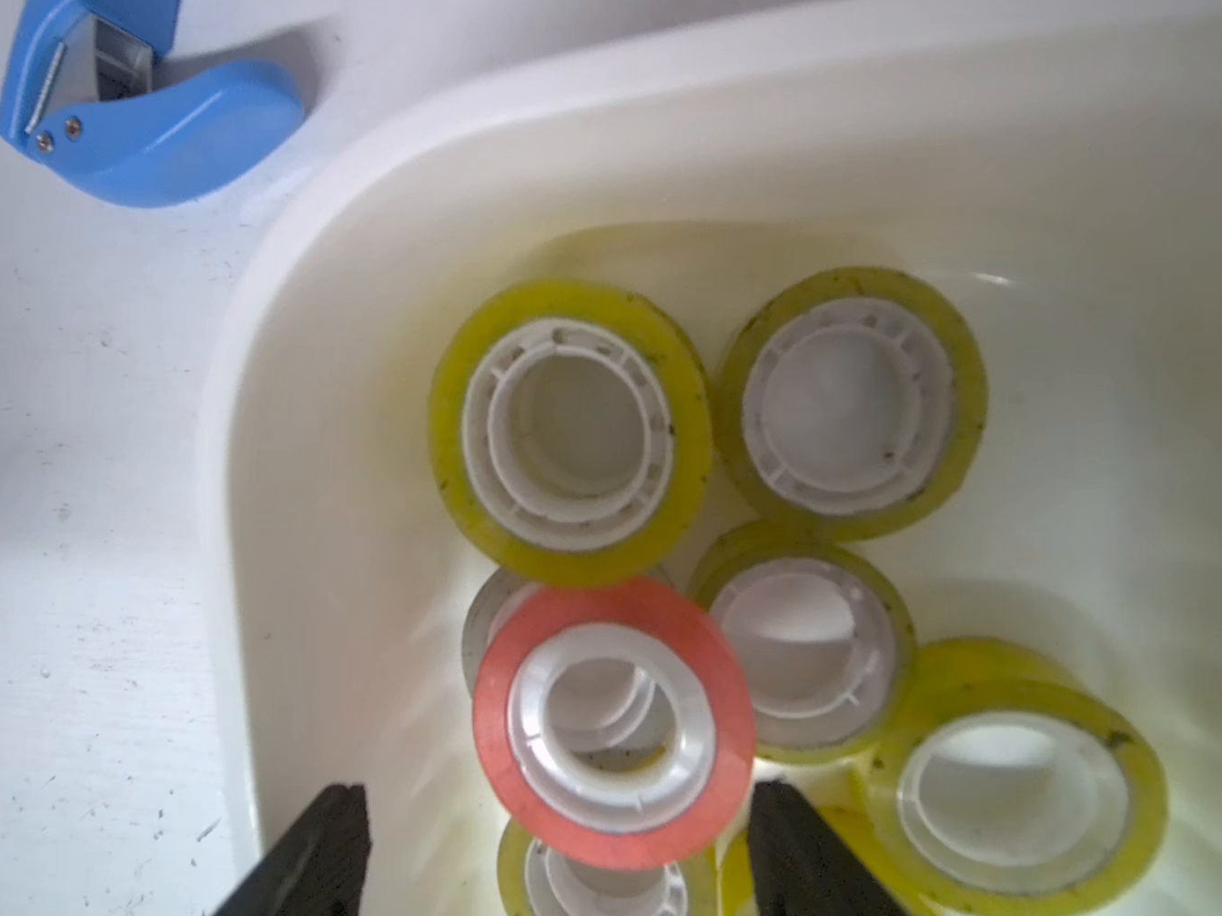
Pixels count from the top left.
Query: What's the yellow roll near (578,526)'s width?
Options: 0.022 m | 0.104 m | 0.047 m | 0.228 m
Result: 0.047 m
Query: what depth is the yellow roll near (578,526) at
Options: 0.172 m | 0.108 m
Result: 0.108 m
